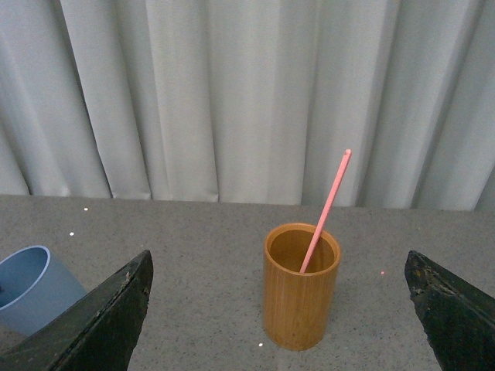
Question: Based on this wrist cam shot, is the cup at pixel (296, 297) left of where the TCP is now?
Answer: Nope

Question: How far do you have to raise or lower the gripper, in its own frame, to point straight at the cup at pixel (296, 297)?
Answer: 0.183 m down

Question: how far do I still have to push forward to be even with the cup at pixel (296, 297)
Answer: 0.140 m

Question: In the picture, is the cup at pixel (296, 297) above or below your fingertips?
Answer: Below

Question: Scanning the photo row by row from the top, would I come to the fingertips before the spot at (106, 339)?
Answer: Yep

